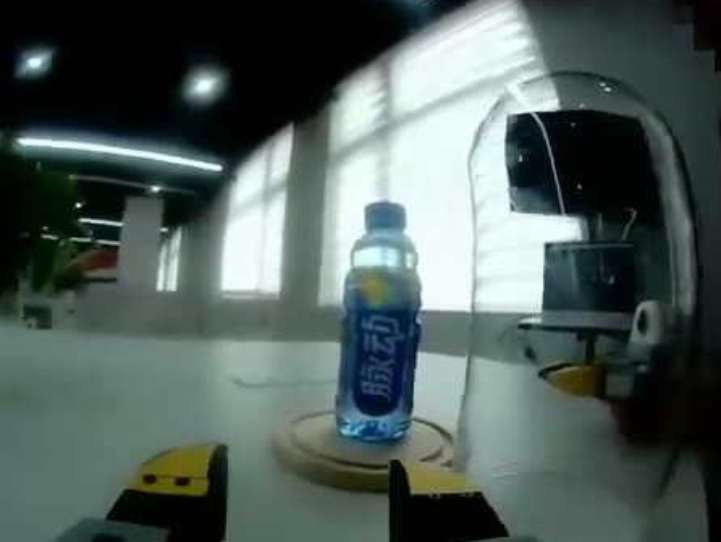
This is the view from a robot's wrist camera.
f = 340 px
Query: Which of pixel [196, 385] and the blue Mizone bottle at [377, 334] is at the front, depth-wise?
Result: blue Mizone bottle at [377, 334]
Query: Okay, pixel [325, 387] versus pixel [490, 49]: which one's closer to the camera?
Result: pixel [325, 387]
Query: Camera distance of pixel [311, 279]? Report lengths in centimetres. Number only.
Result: 280.0
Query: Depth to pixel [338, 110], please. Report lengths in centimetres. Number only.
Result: 279.3
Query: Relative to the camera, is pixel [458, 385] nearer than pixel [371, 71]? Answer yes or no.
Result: Yes.
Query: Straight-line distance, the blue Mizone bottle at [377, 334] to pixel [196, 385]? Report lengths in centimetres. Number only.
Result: 33.7
